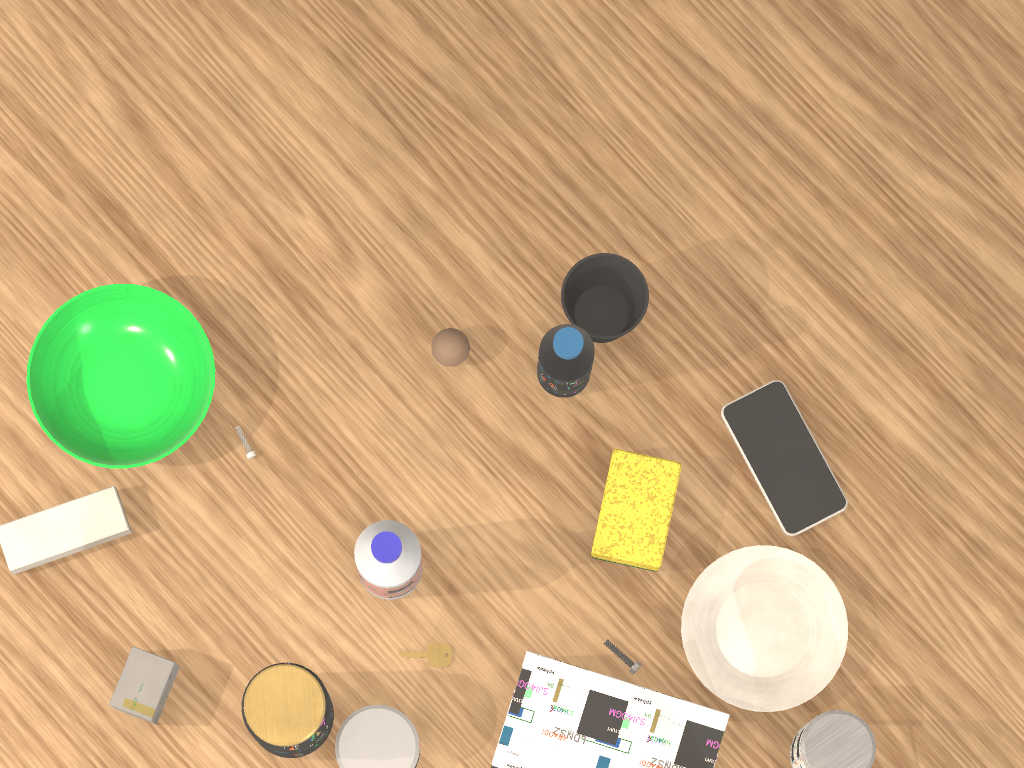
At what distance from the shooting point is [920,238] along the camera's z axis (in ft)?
10.65

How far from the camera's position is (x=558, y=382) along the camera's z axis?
10.279ft

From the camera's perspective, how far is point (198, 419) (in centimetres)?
315.2

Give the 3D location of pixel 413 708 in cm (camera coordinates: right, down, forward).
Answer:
(-10.0, 32.9, 314.8)

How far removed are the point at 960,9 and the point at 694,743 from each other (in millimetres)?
837

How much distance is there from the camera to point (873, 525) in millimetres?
3190

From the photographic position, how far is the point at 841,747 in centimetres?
303.7

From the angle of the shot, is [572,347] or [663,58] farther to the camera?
[663,58]

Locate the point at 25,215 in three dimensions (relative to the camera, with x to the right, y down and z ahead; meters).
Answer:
(-0.507, -0.176, 3.238)

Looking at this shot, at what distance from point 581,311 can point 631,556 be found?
0.877ft

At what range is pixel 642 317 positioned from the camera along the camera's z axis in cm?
314.1

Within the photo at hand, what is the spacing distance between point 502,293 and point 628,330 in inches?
6.39

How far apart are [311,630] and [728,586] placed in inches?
16.81

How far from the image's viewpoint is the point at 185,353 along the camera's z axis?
3195 mm

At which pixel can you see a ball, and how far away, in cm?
(450, 347), 317.8 cm

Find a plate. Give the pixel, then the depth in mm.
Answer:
[764, 628], 3164 mm

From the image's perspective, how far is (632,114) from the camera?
3268mm
